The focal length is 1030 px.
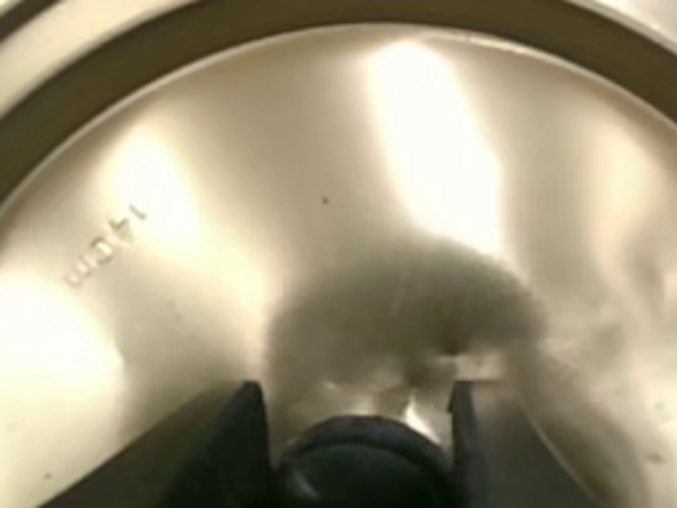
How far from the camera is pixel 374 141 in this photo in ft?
0.483

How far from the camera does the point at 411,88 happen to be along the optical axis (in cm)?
14.7

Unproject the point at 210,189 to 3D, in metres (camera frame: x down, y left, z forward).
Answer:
(-0.009, 0.018, 0.150)

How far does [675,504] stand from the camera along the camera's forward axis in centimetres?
13.8

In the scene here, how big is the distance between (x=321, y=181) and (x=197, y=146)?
0.062 ft

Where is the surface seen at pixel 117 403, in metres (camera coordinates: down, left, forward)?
(0.020, 0.030, 0.149)

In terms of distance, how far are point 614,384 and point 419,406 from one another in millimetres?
27

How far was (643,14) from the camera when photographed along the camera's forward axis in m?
0.137

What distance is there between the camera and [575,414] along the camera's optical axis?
0.140 m

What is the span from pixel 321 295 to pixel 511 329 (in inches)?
1.06

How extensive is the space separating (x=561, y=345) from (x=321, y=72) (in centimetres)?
5.2

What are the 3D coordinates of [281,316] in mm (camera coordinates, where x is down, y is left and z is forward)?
(8, 8, 147)

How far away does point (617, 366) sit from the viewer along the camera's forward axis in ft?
0.461

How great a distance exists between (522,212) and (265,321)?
0.127ft

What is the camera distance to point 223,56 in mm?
153

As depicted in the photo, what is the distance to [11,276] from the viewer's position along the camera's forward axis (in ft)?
0.508

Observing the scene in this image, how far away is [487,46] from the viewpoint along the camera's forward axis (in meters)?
0.147
